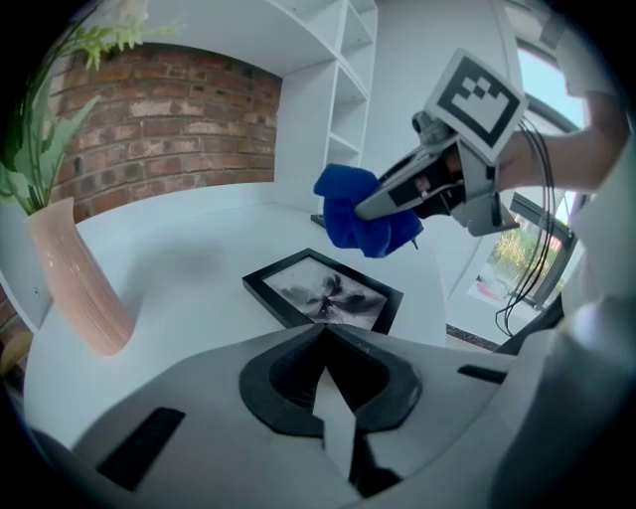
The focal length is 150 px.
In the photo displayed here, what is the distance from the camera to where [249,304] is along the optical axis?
139mm

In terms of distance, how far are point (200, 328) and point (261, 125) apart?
68.7 cm

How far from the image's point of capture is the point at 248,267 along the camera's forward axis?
19.1cm

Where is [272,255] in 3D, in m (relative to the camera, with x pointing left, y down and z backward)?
(0.075, 0.005, -0.225)

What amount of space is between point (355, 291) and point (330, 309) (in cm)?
4.1

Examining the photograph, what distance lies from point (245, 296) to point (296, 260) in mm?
79

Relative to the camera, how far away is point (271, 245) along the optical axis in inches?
10.09

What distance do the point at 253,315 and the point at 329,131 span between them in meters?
0.487

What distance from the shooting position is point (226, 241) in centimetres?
24.8

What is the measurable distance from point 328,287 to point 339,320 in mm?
44

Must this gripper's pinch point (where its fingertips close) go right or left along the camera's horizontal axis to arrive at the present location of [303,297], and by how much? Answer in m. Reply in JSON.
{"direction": "left", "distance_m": 0.026}

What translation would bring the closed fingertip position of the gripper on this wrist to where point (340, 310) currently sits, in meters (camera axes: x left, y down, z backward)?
(-0.010, 0.003, -0.028)

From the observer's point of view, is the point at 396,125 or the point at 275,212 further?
the point at 396,125

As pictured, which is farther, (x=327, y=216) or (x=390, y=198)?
(x=327, y=216)

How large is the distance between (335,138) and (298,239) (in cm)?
36.2

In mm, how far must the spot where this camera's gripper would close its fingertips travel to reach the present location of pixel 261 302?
73

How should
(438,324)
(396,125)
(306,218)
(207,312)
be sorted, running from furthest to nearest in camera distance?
(396,125)
(306,218)
(438,324)
(207,312)

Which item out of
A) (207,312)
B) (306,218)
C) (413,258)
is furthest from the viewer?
(306,218)

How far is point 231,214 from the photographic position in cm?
38.9

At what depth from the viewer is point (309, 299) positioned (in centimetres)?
14.5

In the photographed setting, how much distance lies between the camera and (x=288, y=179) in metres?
0.498

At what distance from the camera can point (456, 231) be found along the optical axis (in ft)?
2.034

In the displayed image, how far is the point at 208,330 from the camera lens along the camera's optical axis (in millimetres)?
104

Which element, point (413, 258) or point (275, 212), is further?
point (275, 212)

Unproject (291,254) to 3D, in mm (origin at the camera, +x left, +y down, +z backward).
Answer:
(48, 2, -239)

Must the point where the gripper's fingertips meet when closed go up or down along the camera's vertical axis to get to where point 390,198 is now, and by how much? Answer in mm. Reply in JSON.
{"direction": "up", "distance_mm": 106}

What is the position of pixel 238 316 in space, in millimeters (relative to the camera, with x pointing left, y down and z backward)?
(77, 60, -124)
